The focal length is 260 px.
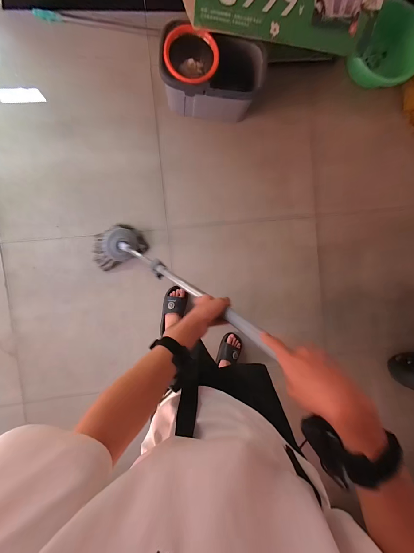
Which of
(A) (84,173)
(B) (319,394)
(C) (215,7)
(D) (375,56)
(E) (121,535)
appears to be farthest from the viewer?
(D) (375,56)

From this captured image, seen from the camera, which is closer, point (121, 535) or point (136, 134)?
point (121, 535)

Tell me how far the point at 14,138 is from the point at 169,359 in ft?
4.64

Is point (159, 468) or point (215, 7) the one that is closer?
point (159, 468)

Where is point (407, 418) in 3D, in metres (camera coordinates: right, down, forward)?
(1.313, 0.932, 1.674)

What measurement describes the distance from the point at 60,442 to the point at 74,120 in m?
1.43

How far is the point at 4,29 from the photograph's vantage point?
1237 mm

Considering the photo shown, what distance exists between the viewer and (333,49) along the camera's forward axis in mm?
1171

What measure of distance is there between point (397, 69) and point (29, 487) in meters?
2.09

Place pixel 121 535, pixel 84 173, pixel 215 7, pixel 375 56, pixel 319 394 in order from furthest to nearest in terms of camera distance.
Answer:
pixel 375 56
pixel 84 173
pixel 215 7
pixel 319 394
pixel 121 535

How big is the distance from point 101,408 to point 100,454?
0.205 ft

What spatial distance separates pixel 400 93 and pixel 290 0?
2.838 ft

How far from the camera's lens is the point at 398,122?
151.0 cm

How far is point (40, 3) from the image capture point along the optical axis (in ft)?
4.02

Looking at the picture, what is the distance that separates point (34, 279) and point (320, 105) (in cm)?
174.3

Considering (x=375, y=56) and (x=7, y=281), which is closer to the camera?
(x=7, y=281)

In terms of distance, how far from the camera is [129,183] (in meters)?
1.24

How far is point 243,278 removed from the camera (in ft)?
4.54

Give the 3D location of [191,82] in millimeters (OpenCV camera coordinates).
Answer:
(-68, -834, 1099)

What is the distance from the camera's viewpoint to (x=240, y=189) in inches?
51.68

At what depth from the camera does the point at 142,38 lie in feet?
4.14

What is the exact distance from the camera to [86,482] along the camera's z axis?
25.4cm

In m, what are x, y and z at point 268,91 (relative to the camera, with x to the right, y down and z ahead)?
(0.292, -0.879, 1.215)
